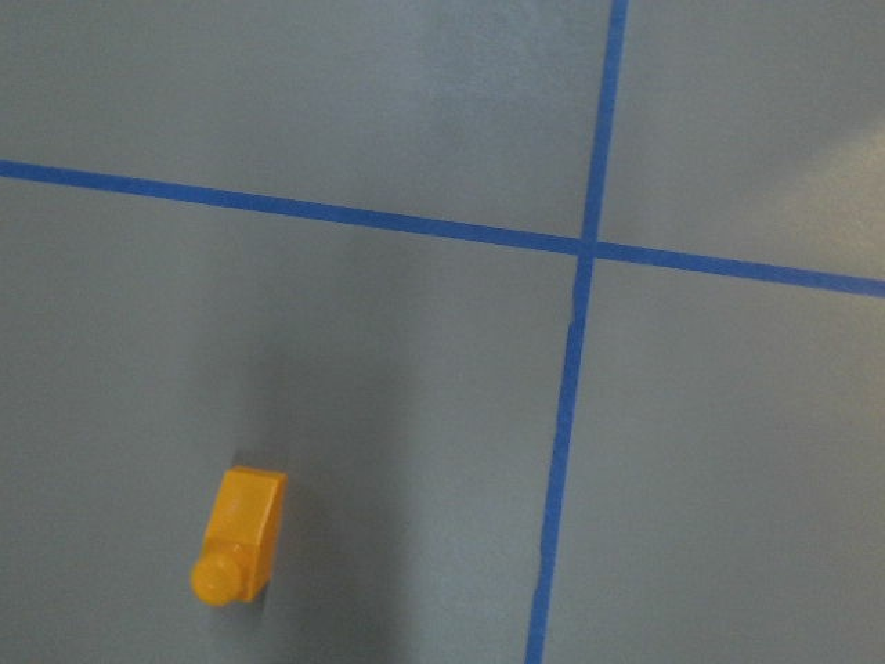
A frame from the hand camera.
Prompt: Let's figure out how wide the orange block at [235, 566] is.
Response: 3.9 cm

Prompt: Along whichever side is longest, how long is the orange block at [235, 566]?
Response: 7.2 cm

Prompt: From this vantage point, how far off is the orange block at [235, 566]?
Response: 33.2 cm

